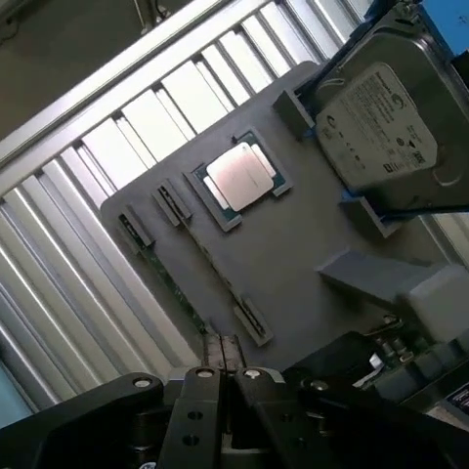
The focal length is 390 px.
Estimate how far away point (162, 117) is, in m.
0.312
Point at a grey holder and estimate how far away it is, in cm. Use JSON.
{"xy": [375, 278], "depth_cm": 22.5}
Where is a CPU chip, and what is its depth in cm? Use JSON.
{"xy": [241, 180], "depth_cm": 29.1}
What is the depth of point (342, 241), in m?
0.306
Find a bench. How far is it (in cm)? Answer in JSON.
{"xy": [118, 147], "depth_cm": 31.3}
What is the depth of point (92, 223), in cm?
31.7
